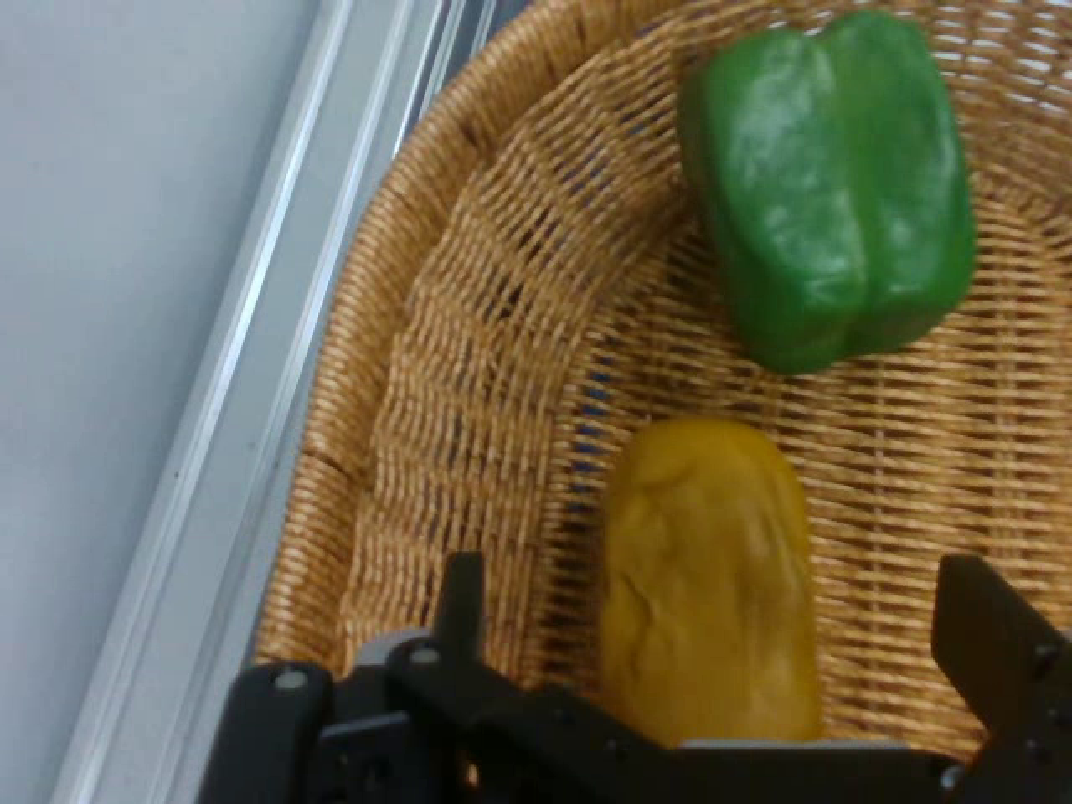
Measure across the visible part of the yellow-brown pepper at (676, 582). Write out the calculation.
True size ≈ 4.6 cm
Endpoints: (602, 585), (813, 577)
Size in pixels = √((813 - 602)² + (585 - 577)²) = 211 px
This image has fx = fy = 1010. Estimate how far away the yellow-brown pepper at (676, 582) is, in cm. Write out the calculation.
Depth = focal length · true size / size in pixels = 1010 · 4.6 / 211 = 22.0 cm
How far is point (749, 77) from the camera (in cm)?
23.8
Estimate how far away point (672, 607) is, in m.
0.220
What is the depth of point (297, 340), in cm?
36.6
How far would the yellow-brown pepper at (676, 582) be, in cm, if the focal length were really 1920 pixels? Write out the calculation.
Depth = focal length · true size / size in pixels = 1920 · 4.6 / 211 = 41.9 cm
